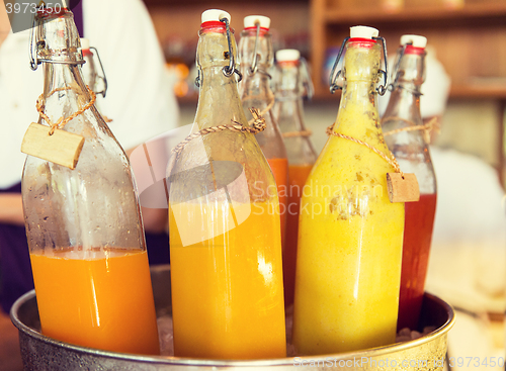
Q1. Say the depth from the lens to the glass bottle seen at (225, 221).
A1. 49.1 cm.

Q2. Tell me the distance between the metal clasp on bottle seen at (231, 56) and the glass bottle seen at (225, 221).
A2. 12.6 cm.

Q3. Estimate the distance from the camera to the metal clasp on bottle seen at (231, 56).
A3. 49.1 cm.

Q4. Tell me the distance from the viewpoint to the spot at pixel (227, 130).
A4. 51.0 cm.

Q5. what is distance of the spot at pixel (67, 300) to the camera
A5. 49.2 cm.

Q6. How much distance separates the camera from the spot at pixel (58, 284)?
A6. 49.4 cm.

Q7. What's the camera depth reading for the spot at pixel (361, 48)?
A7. 51.6 cm.

